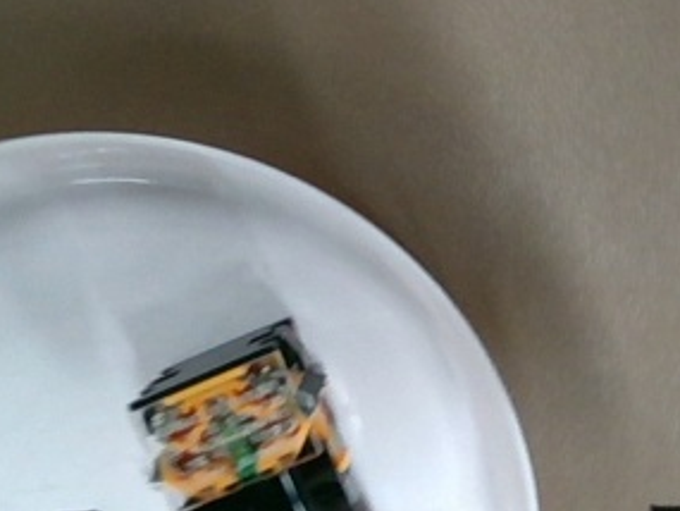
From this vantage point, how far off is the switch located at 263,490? 19.3cm
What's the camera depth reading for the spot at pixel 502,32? 20.3cm
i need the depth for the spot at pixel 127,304 21.7cm
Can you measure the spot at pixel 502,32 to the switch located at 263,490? 11.1cm
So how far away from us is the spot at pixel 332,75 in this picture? 20.7cm
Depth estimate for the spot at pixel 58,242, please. 21.5cm
